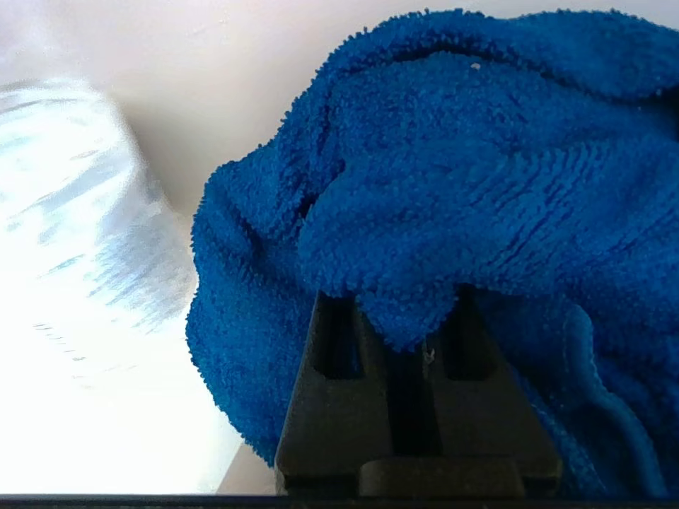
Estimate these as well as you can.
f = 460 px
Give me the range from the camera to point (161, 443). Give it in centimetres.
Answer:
Roughly 20 centimetres.
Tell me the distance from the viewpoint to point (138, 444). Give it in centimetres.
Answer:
Roughly 20 centimetres.
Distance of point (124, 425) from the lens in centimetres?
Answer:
Roughly 21 centimetres.
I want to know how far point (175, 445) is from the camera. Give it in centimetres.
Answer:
Roughly 20 centimetres.
